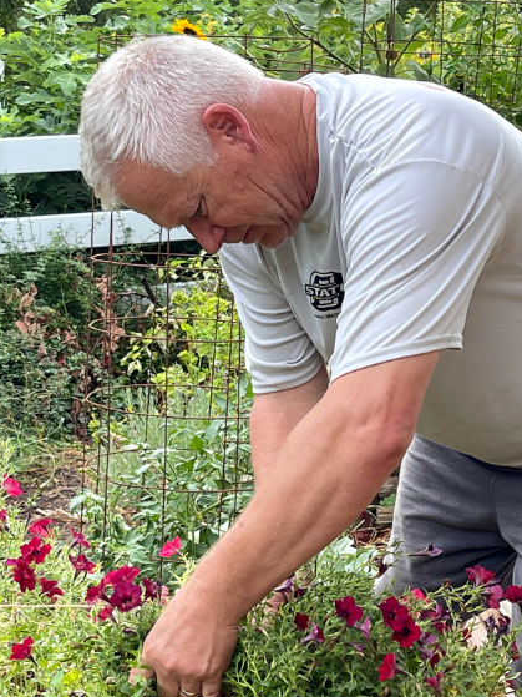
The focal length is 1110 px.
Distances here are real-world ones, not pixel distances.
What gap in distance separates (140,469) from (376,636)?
1.95 metres

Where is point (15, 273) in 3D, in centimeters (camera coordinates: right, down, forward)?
(-114, -35, 526)

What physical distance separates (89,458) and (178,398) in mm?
412

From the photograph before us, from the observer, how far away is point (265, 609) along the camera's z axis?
1.46m

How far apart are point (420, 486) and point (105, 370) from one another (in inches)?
107

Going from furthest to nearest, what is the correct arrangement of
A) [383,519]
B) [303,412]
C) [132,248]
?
1. [132,248]
2. [383,519]
3. [303,412]

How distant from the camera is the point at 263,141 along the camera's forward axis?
1585 millimetres

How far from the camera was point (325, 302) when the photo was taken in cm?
174

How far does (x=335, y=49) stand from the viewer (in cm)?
369

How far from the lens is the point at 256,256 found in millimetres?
1881

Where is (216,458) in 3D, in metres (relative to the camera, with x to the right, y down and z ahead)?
(-0.12, 0.29, 2.98)

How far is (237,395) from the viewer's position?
3.25m

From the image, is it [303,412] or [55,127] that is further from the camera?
[55,127]

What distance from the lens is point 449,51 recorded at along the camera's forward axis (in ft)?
13.3

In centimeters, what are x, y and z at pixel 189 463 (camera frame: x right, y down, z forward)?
(-18, 30, 291)

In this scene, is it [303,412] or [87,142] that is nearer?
[87,142]

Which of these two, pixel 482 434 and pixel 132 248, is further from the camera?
pixel 132 248

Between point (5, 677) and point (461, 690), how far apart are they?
0.64 meters

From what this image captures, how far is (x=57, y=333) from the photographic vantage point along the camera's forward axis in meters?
4.85

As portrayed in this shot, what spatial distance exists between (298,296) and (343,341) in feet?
1.45

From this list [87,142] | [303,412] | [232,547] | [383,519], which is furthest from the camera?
[383,519]

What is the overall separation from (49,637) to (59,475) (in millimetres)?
2679

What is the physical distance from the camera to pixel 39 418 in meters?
4.61
